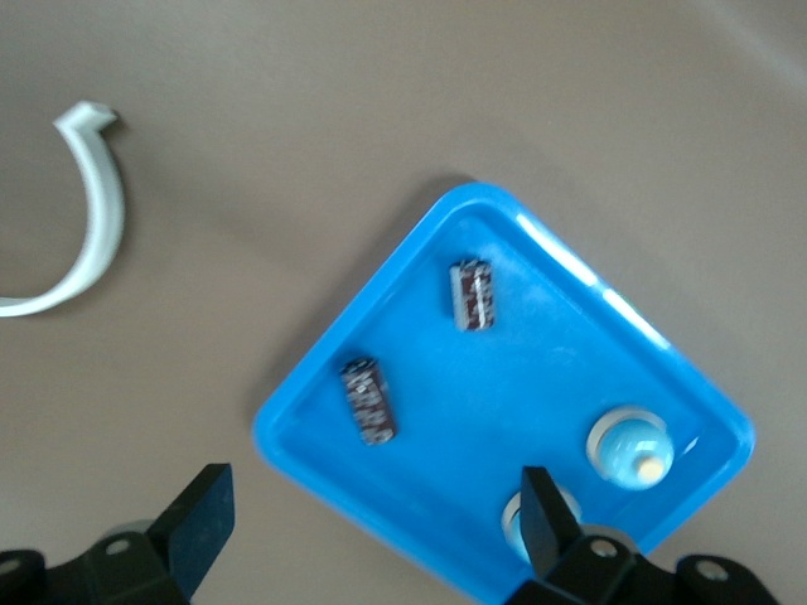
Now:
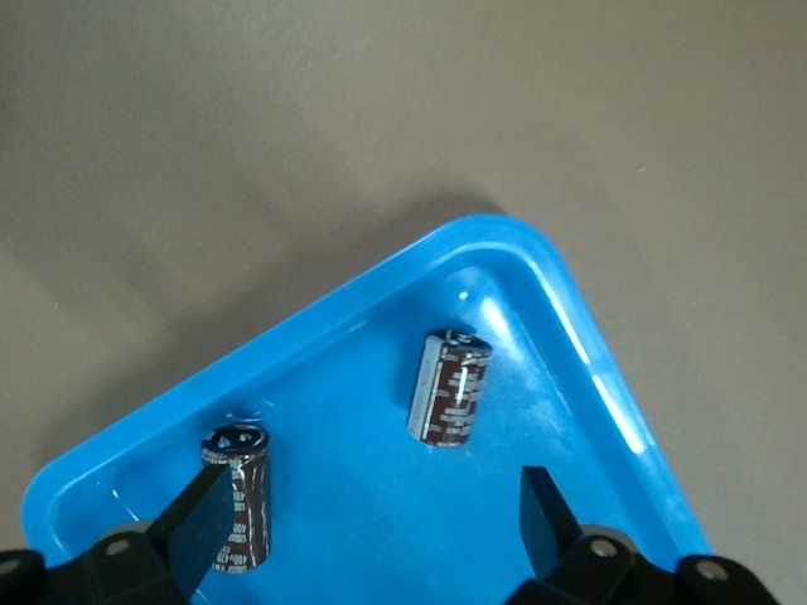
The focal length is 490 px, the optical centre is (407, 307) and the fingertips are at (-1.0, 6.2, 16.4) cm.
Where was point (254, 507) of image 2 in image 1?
[383, 399]
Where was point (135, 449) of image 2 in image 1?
[300, 392]
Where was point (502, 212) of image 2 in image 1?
[471, 180]
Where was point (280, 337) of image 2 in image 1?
[366, 296]
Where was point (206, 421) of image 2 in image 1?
[336, 363]
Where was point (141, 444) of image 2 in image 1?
[303, 388]
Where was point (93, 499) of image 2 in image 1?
[287, 428]
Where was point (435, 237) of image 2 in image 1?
[435, 209]
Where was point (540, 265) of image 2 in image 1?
[501, 205]
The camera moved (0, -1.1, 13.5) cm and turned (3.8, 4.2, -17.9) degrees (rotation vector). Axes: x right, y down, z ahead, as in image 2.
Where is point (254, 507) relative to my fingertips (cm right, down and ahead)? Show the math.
Same point in image 1: (383, 399)
Lens distortion: small
With the camera's turn undone = (383, 399) rotated by (-3.8, -4.2, 17.9) degrees = (314, 416)
Disparity in y = 416 − 507 = -91 px
Pixels from centre = 416 − 307 = 109 px
Depth = (focal length × move down − pixels from centre × move ahead) ÷ disparity = (490 × (-1.1) − 109 × 13.5) ÷ (-91) = (-539 − 1471.5) ÷ (-91) = -2010.5 ÷ (-91) = 22.1 cm
Right of the camera = (x − centre x) × depth ÷ focal length = (254 − 407) × 22.1 ÷ 490 = -6.9 cm
Down from the camera = (y − centre y) × depth ÷ focal length = (507 − 307) × 22.1 ÷ 490 = 9.0 cm
From the fingertips = (right, down, depth) − fingertips = (-6.9, 9.0, 22.1) − (-1.0, 6.2, 16.4) = (-5.9, 2.8, 5.7) cm
Between the fingers? no
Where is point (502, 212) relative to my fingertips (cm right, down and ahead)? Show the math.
Same point in image 1: (471, 180)
Lens distortion: small
With the camera's turn undone = (471, 180) rotated by (-3.8, -4.2, 17.9) degrees = (465, 234)
Disparity in x = 465 − 502 = -37 px
Pixels from centre = 465 − 407 = 58 px
Depth = (focal length × move right − pixels from centre × move ahead) ÷ disparity = (490 × 0 − 58 × 13.5) ÷ (-37) = (0 − 783) ÷ (-37) = -783 ÷ (-37) = 21.2 cm
Right of the camera = (x − centre x) × depth ÷ focal length = (502 − 407) × 21.2 ÷ 490 = 4.1 cm
Down from the camera = (y − centre y) × depth ÷ focal length = (212 − 307) × 21.2 ÷ 490 = -4.1 cm
From the fingertips = (right, down, depth) − fingertips = (4.1, -4.1, 21.2) − (-1.0, 6.2, 16.4) = (5.1, -10.3, 4.8) cm
Between the fingers? no
